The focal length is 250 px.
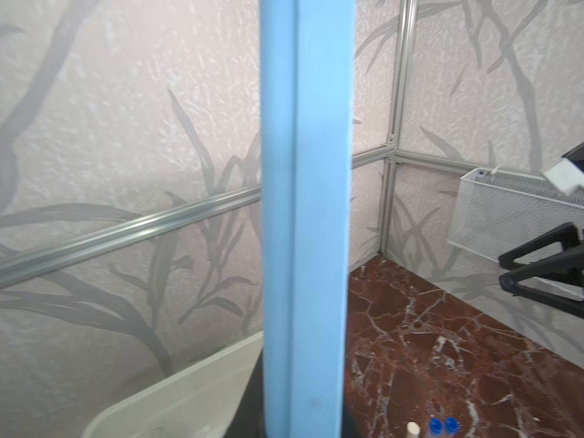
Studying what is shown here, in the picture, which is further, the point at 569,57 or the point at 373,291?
the point at 373,291

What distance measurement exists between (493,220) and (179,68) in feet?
2.534

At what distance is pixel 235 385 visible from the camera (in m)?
0.508

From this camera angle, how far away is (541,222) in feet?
1.769

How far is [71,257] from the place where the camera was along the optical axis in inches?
15.69

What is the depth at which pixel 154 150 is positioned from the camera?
0.453 metres

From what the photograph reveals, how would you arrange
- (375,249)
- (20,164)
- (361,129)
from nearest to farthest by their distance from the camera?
(20,164), (361,129), (375,249)

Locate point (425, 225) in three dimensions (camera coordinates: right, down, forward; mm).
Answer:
(458, 19, 833)

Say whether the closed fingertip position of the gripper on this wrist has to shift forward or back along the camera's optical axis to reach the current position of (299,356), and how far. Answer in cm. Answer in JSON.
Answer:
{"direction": "back", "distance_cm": 4.6}

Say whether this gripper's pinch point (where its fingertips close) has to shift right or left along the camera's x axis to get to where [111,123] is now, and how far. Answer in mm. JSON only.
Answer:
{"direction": "left", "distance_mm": 294}

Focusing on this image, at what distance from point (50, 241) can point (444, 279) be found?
3.366 ft

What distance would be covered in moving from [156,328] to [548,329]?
3.239 feet

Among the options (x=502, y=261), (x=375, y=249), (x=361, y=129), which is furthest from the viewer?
(x=375, y=249)

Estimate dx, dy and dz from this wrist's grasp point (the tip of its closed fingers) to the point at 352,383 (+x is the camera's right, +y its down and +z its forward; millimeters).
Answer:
(139, 303, 469)

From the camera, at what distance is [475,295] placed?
765mm

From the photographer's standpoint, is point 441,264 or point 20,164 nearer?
point 20,164

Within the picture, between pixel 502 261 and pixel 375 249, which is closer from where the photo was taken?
pixel 502 261

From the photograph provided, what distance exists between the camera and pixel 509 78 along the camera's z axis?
55.0cm

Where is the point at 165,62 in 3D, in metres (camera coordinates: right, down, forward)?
(-0.213, -0.248, 0.420)

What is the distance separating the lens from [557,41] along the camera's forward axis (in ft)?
1.561

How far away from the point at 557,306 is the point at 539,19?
0.583 meters

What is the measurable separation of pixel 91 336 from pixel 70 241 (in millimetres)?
209

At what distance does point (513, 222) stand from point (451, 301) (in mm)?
283

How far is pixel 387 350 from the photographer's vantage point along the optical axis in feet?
2.041

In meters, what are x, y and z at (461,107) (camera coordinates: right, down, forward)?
(0.456, -0.280, 0.645)

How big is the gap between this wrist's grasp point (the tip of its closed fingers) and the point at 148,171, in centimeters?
46.8

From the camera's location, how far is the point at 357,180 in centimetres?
80.7
